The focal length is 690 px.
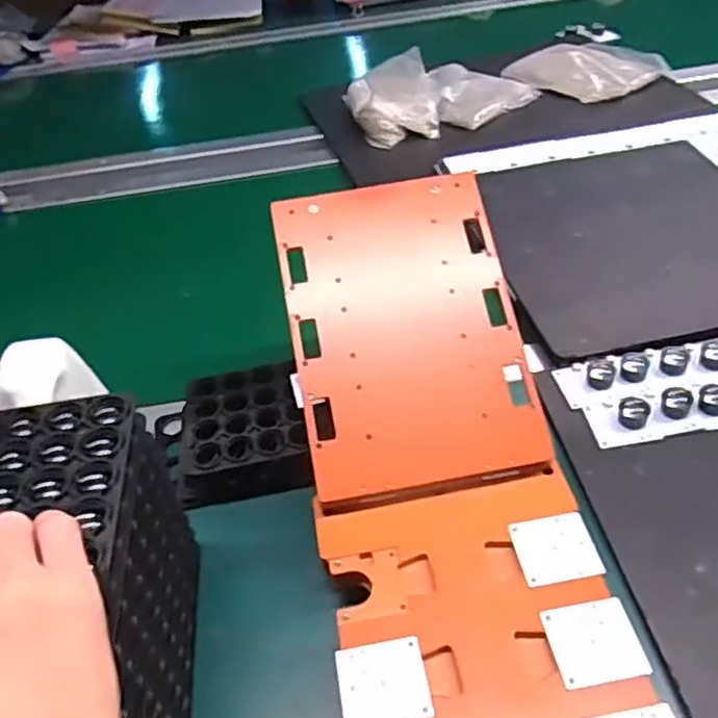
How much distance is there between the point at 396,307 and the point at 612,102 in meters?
0.580

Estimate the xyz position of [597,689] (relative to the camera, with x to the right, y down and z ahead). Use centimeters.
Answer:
(12.7, 17.5, 36.7)

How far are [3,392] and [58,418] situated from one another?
0.107 meters

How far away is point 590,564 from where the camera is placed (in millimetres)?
417

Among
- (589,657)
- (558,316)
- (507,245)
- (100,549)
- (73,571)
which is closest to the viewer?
(73,571)

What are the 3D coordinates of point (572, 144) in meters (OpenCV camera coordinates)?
(0.257, -0.258, 0.829)

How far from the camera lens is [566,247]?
2.259ft

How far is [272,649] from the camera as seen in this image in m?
0.439

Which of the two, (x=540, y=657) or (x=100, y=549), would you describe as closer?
(x=100, y=549)

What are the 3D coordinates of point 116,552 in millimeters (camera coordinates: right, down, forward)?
(-114, 91, 325)

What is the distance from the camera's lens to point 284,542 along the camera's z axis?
1.582 feet

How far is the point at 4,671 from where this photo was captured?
218mm

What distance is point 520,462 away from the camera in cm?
46.0

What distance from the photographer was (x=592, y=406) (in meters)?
0.542

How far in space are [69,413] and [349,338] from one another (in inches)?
7.59

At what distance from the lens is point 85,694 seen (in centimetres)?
22.4

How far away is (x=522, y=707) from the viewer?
365 mm

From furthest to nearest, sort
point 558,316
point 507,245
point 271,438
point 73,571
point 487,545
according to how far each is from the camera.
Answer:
point 507,245 > point 558,316 > point 271,438 > point 487,545 > point 73,571

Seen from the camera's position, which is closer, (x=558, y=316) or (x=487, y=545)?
(x=487, y=545)

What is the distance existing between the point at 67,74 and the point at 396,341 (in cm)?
110.8

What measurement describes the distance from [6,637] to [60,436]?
0.163 m

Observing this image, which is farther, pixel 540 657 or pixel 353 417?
pixel 353 417

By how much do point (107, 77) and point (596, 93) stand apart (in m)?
0.917
